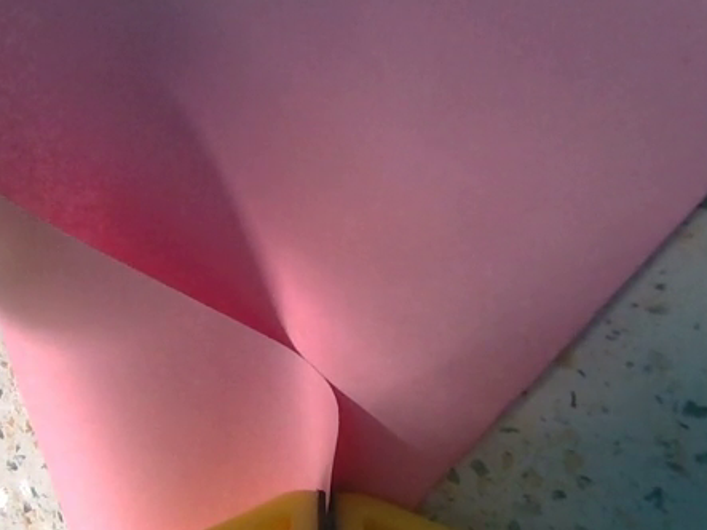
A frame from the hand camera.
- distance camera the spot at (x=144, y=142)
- 9.1 centimetres
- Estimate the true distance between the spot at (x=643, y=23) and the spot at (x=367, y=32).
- 3.0 centimetres
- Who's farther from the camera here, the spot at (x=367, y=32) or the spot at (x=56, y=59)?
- the spot at (x=56, y=59)
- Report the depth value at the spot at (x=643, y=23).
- 6.5 centimetres
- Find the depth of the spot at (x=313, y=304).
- 8.4 centimetres
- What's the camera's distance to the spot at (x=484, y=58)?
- 7.1 centimetres
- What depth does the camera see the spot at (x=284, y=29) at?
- 7.9 centimetres
